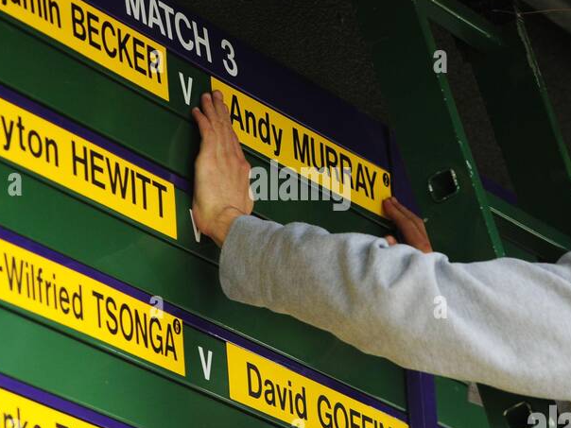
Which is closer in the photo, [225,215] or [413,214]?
[225,215]

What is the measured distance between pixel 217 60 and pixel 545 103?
0.86m

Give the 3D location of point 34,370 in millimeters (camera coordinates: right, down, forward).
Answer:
(-427, 267, 2863)

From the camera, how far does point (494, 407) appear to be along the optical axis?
10.5ft

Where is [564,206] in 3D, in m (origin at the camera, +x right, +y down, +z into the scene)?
(0.66, -0.02, 3.96)

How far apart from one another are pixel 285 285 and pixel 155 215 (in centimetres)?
33

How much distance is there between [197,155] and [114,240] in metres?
0.34

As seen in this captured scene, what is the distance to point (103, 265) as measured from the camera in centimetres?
307

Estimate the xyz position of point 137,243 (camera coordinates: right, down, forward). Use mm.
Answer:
(-279, 55, 3170)

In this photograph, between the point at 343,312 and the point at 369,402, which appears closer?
the point at 343,312

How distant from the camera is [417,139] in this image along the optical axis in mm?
3453

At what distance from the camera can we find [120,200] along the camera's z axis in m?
3.16

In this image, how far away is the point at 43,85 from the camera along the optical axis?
3.08 m

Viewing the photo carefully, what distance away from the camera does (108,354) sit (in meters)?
3.02

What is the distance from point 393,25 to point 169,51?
1.59 ft

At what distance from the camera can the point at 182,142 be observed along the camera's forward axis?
3.37 metres

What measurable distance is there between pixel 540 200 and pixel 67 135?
1360 mm

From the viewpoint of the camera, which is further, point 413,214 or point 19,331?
point 413,214

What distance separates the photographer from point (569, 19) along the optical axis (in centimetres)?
456

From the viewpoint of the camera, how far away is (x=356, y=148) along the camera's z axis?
3914 mm

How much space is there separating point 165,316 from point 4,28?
0.61m
